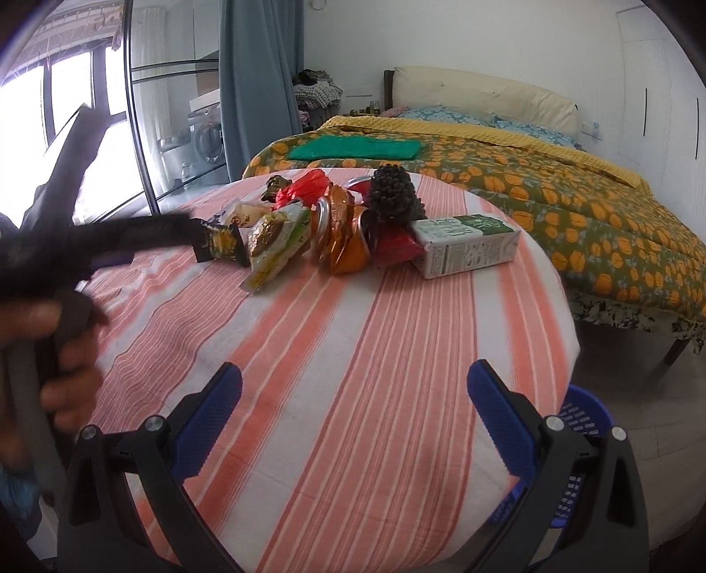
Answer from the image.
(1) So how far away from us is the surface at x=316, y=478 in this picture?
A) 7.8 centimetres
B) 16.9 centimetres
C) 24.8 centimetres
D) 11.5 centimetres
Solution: D)
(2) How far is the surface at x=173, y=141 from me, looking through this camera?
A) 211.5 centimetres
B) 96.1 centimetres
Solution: A)
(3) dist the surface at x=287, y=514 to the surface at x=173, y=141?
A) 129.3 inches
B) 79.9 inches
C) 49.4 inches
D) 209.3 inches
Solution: A)
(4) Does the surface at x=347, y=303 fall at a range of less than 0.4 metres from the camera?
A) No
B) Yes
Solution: B)
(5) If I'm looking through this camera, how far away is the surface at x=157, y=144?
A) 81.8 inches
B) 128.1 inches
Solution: A)
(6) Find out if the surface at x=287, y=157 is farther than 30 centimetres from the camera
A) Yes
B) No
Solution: A)
